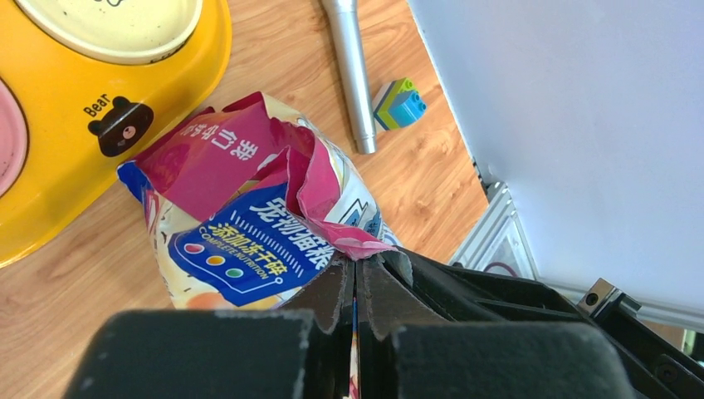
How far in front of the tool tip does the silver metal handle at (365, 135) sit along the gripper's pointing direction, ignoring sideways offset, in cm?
About 28 cm, forward only.
